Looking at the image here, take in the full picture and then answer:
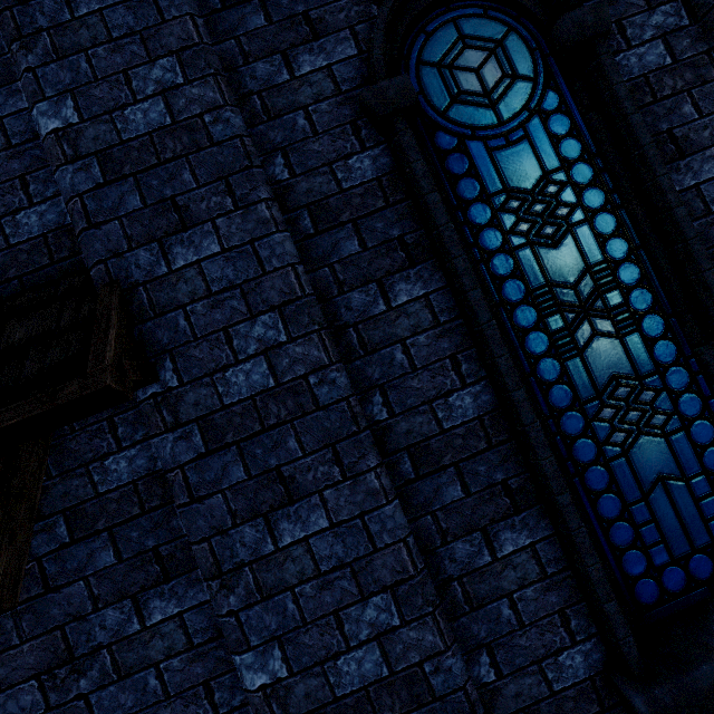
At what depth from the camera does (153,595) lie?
1914mm

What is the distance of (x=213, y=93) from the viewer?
6.23 ft

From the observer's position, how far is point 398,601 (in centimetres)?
173

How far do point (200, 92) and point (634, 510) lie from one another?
3.31 metres

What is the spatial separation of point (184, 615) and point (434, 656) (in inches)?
51.6

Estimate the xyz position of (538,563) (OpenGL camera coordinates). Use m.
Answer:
(1.00, -1.14, -1.97)

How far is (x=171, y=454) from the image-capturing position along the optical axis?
1763 mm

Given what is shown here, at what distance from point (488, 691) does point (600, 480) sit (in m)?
1.29

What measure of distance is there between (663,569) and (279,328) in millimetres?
2506

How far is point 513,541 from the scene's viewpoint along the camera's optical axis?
197cm

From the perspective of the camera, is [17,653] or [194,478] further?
[17,653]

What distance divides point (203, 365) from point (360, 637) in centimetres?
153

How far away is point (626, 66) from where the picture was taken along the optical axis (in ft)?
7.16

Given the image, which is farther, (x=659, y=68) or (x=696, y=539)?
(x=659, y=68)

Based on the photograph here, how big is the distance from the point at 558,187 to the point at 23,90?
3034 millimetres

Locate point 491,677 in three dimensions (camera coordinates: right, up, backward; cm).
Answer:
(72, -172, -192)

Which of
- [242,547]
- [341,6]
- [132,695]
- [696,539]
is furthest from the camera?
[341,6]

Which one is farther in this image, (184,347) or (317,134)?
(317,134)

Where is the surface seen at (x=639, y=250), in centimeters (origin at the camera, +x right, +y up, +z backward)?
(169, 64, -213)

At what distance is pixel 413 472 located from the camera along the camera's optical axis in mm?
1989

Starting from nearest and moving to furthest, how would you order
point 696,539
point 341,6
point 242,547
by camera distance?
point 242,547 < point 696,539 < point 341,6

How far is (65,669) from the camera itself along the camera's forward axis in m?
1.88

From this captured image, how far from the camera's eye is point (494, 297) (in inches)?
82.4
